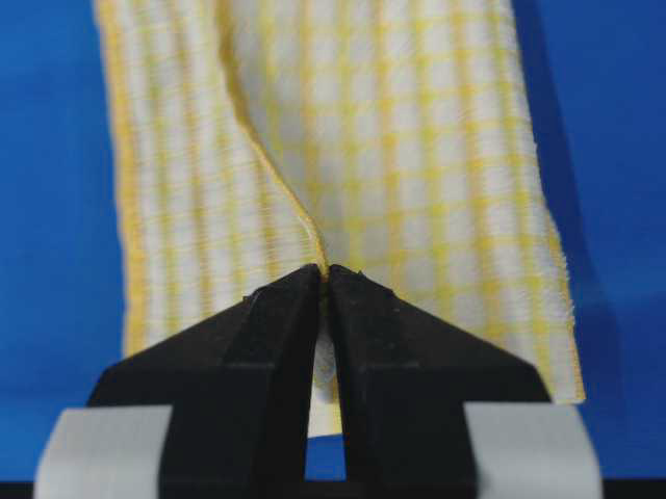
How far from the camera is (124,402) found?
79 mm

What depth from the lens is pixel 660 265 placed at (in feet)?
0.70

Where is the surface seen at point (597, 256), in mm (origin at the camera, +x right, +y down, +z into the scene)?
(87, -1, 218)

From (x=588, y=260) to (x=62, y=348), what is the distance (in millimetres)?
185

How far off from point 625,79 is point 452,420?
191 millimetres

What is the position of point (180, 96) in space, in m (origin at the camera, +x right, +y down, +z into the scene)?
(-0.051, -0.057, 0.234)

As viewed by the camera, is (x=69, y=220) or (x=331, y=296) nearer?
(x=331, y=296)

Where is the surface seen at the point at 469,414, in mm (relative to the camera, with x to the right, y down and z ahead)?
(16, 18, 79)

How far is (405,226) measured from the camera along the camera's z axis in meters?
0.21

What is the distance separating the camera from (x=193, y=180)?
0.749 ft

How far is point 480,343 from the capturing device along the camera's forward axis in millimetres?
98

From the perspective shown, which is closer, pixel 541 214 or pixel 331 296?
pixel 331 296

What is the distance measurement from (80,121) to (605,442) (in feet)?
0.72

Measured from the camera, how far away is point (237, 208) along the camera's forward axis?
22.2cm

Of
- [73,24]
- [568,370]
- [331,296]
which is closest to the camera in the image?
[331,296]

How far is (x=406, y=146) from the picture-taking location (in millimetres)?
215

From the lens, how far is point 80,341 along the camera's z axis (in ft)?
0.80

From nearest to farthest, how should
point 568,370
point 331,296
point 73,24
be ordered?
point 331,296 → point 568,370 → point 73,24

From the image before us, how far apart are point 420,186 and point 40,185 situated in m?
0.15

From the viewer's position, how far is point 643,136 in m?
0.22

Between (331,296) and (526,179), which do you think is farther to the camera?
(526,179)

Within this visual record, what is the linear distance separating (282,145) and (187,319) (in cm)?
6.5

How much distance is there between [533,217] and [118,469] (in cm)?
16.1
